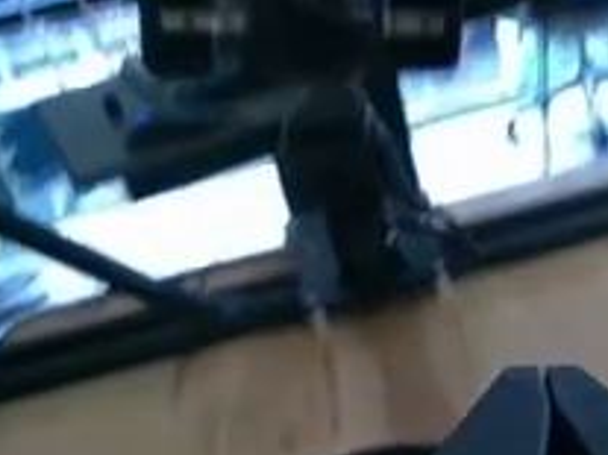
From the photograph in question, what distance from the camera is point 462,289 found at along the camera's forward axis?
2.585 feet

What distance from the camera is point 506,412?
0.088 meters

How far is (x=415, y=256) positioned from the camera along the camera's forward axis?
0.804 metres

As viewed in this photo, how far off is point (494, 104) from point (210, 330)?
2.966m

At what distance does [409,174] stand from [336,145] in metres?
0.100

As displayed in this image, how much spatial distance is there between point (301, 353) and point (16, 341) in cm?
28.7

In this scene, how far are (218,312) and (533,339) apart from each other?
0.895ft

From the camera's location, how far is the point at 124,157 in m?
1.215

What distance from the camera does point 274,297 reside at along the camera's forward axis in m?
0.832

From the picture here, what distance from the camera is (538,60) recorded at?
355.5 centimetres

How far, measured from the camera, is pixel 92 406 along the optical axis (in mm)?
793

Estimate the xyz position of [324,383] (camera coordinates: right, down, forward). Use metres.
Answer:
(0.018, 0.116, 0.718)

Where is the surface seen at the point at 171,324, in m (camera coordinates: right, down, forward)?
(-0.108, 0.083, 0.848)

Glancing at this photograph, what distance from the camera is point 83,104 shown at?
1.539 meters

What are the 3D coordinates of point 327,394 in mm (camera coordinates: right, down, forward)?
(20, 122, 701)

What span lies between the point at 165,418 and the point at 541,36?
3.080 metres

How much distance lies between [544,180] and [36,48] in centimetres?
323.0

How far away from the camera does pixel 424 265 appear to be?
0.800 metres
